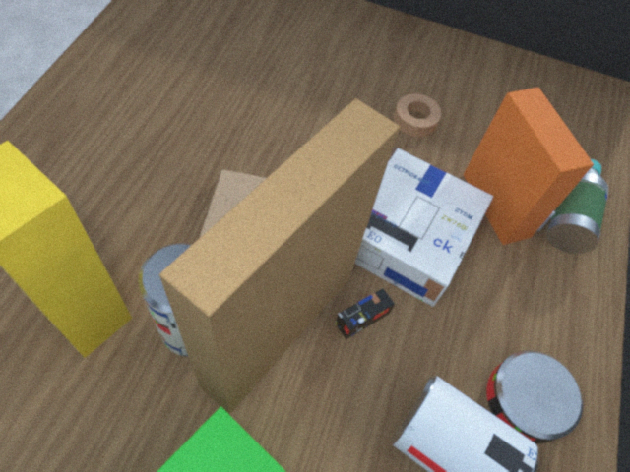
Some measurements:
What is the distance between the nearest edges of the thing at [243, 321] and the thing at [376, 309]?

20 mm

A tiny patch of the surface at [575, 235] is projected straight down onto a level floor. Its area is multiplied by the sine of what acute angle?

0°

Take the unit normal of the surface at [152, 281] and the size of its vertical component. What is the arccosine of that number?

0°

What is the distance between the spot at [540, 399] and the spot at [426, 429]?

134 mm

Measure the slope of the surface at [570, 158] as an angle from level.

0°

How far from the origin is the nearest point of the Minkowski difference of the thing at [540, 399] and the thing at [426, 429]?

11 mm

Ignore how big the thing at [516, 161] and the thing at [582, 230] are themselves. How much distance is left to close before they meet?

10 mm

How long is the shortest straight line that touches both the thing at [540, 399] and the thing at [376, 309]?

119 mm

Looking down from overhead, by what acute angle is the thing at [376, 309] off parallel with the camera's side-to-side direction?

32°

